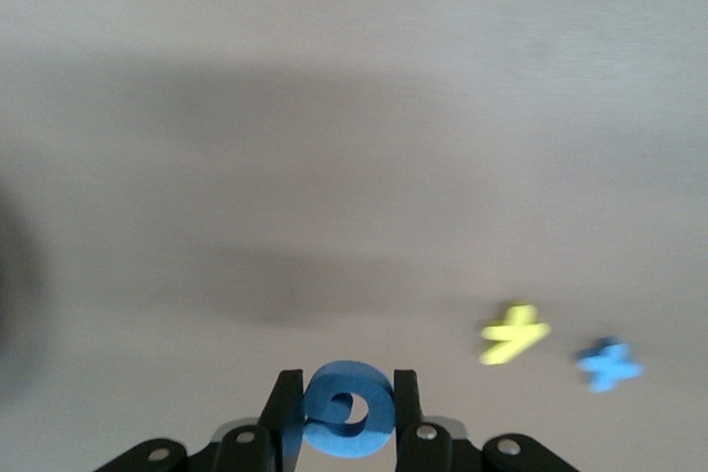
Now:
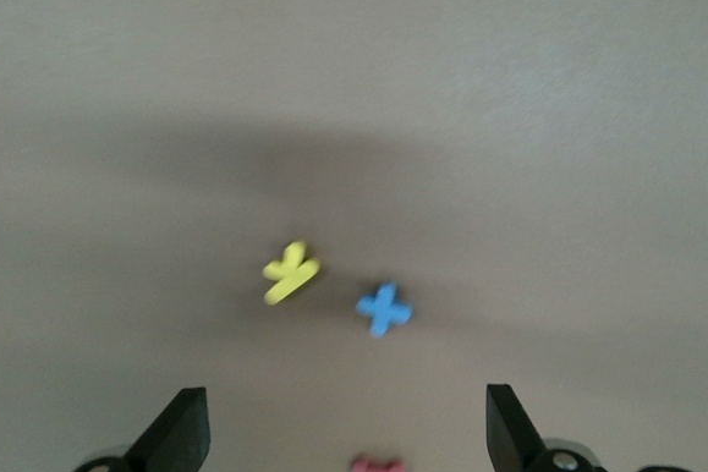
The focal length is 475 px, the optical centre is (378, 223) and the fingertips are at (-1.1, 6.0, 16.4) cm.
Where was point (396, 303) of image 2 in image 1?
[624, 358]
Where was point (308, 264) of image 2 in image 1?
[537, 326]
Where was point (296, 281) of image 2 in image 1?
[526, 343]
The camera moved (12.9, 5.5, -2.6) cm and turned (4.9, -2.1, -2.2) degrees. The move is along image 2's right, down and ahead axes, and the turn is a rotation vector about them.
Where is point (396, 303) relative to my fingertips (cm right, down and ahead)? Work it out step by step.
Same point in image 1: (624, 358)
Lens distortion: small
Without the rotation = (624, 358) rotated by (-4.9, 2.1, 2.2) degrees = (648, 417)
Parallax in x = 648 - 396 = 252 px
Pixels from centre = 648 - 378 = 270 px
Depth = (focal length × move right - pixels from centre × move ahead) / parallax = (475 × 12.9 - 270 × (-2.6)) / 252 = (6127.5 - (-702)) / 252 = 6829.5 / 252 = 27.1 cm
Right of the camera = (x - centre x) × depth / focal length = (396 - 378) × 27.1 / 475 = 1.0 cm
Down from the camera = (y - centre y) × depth / focal length = (303 - 223) × 27.1 / 475 = 4.6 cm
From the fingertips = (right, down, depth) - fingertips = (1.0, 4.6, 27.1) - (-1.1, 6.0, 16.4) = (2.1, -1.4, 10.7) cm
Is that point where the fingertips would close? no
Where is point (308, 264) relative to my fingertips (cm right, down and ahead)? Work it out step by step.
Same point in image 1: (537, 326)
Lens distortion: small
Without the rotation = (537, 326) rotated by (-4.9, 2.1, 2.2) degrees = (556, 378)
Parallax in x = 556 - 308 = 248 px
Pixels from centre = 556 - 378 = 178 px
Depth = (focal length × move right - pixels from centre × move ahead) / parallax = (475 × 12.9 - 178 × (-2.6)) / 248 = (6127.5 - (-462.8)) / 248 = 6590.3 / 248 = 26.6 cm
Right of the camera = (x - centre x) × depth / focal length = (308 - 378) × 26.6 / 475 = -3.9 cm
Down from the camera = (y - centre y) × depth / focal length = (264 - 223) × 26.6 / 475 = 2.3 cm
From the fingertips = (right, down, depth) - fingertips = (-3.9, 2.3, 26.6) - (-1.1, 6.0, 16.4) = (-2.8, -3.7, 10.2) cm
Is that point where the fingertips would close? no
